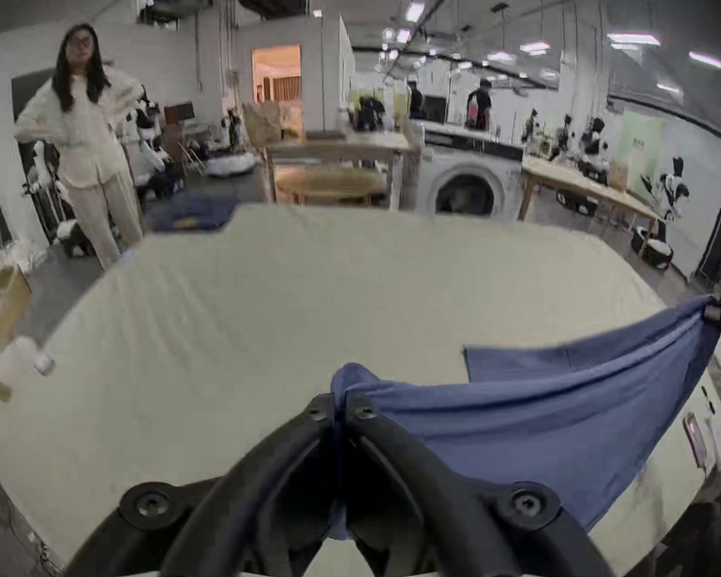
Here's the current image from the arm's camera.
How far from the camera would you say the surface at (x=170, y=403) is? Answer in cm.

31.2 centimetres.

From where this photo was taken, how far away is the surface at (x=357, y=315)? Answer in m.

0.503 metres.

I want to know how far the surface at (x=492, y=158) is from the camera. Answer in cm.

116.5 centimetres.

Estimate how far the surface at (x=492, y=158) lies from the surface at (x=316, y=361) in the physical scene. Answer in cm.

132.6 centimetres.

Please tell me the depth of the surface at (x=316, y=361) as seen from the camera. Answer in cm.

41.2 centimetres.

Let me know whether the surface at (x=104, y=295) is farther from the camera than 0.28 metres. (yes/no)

Yes.

